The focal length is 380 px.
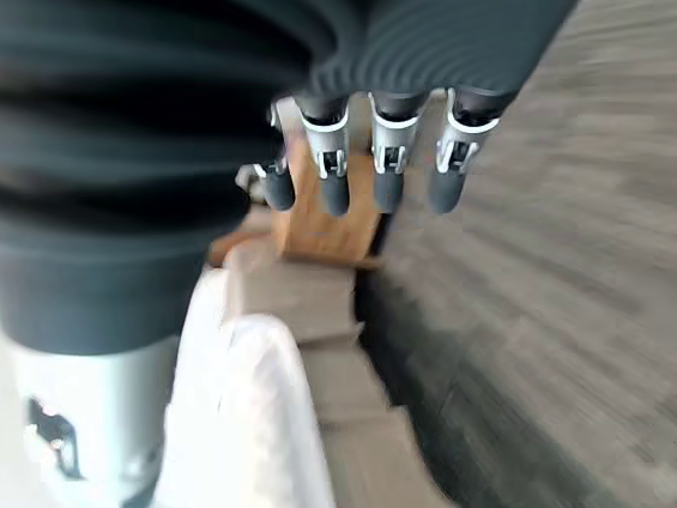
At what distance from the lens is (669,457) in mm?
553

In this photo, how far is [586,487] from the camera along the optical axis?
0.659m

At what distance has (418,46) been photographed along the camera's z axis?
73 millimetres

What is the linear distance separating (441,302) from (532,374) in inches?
13.75

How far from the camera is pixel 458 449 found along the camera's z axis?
0.957 meters

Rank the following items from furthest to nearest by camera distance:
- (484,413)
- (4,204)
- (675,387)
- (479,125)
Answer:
(484,413), (675,387), (479,125), (4,204)

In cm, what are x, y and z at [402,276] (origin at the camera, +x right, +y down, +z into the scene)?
(22.8, 8.3, 134.7)

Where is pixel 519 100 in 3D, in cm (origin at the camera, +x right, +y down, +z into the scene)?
(44.2, -37.4, 95.3)

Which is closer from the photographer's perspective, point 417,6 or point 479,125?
point 417,6

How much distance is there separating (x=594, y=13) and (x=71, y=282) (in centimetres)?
104.1

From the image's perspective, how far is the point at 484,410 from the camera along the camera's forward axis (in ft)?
2.945

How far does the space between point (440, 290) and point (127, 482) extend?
107.2 centimetres

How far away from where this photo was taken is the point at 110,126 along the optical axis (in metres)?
0.052

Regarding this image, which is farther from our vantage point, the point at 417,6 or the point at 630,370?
the point at 630,370

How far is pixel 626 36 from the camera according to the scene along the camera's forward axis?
0.723 meters

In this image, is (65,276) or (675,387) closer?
(65,276)

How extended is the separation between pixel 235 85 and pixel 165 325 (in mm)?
54

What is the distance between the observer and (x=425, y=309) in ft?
3.867

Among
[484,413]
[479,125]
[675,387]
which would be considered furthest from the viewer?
[484,413]

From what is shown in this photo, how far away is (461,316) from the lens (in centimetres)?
102.0

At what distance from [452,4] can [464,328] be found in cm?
102.2

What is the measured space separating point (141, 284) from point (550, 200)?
906 mm

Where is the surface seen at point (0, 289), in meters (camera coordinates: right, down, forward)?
(-0.066, 0.007, 0.072)
